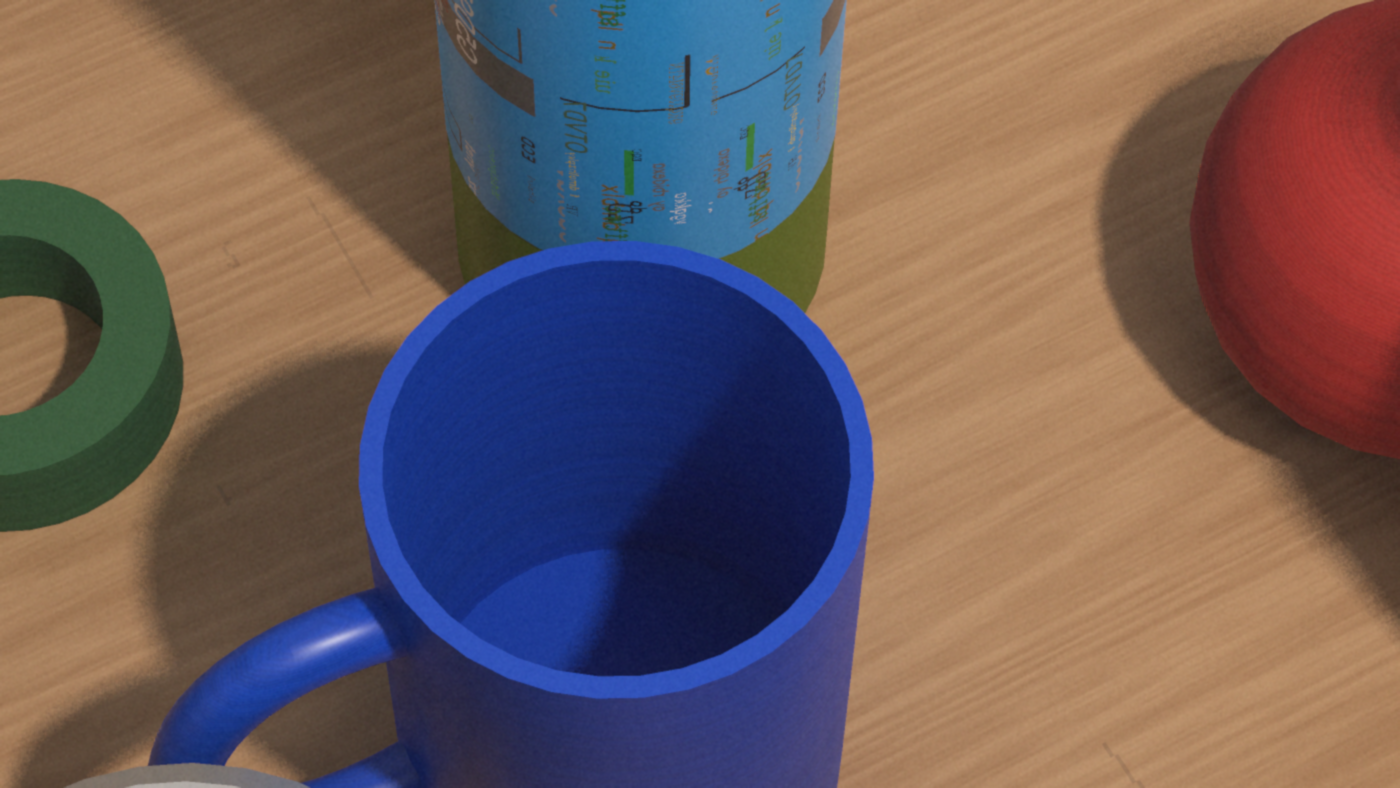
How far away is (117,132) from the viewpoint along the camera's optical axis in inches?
24.04

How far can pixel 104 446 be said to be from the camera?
0.565 metres

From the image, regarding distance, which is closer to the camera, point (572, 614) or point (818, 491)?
point (818, 491)

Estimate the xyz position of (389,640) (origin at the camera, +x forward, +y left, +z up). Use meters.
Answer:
(0.483, 0.040, -0.032)

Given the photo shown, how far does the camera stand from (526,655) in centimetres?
56.2

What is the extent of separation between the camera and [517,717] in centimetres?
47.5

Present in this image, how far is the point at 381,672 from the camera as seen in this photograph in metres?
0.565

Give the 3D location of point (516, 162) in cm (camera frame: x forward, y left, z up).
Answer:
(53.7, 2.7, 3.4)

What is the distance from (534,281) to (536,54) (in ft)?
0.112

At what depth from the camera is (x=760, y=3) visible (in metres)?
0.499

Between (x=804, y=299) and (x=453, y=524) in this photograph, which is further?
(x=804, y=299)

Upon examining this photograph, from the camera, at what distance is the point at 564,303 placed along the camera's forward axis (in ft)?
1.648

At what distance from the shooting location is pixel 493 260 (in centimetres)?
57.0

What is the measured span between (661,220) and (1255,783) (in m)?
0.124

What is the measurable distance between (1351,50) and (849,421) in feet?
0.375

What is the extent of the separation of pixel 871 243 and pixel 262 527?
0.358 ft

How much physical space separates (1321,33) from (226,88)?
18.2cm

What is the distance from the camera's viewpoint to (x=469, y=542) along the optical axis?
21.51 inches

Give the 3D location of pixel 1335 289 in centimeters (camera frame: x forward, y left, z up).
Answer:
(53.8, -9.2, 1.5)

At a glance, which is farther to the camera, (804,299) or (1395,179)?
(804,299)

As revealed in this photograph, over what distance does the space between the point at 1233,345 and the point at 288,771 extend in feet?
0.513
